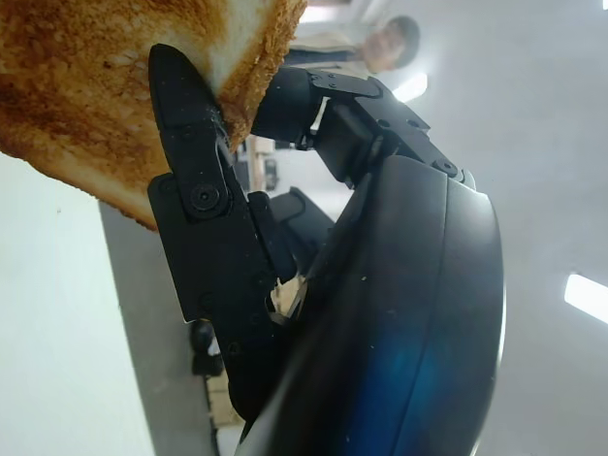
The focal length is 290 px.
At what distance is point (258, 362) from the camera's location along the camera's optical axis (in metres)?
0.069

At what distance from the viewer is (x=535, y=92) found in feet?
7.074

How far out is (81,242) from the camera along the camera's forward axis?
0.428 m

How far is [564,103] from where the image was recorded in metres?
2.038

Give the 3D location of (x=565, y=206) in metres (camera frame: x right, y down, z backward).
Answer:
(1.861, -0.156, -2.097)

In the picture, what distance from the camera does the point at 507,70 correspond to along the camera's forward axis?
2.270 metres

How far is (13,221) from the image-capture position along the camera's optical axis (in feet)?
1.001

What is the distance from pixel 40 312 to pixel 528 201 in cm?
280.9

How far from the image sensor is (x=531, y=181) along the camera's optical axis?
7.310 ft

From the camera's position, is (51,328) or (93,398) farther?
(93,398)

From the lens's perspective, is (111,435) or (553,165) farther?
(553,165)

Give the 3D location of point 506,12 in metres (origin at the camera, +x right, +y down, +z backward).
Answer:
(1.573, -1.674, -2.225)

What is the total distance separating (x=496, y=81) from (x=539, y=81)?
0.295m

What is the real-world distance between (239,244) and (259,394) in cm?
3.6

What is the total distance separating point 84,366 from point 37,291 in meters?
0.148

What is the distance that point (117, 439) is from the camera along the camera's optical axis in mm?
478

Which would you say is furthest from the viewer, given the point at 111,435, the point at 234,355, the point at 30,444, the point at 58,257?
the point at 111,435

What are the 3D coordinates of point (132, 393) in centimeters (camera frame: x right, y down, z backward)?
(-32.7, 31.5, -54.7)

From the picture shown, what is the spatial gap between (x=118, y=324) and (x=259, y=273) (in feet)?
1.888

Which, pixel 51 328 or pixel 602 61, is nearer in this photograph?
pixel 51 328

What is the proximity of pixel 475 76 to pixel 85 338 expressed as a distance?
302.5cm

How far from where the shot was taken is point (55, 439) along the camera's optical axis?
0.339 m

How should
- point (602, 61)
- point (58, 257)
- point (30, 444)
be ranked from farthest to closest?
1. point (602, 61)
2. point (58, 257)
3. point (30, 444)
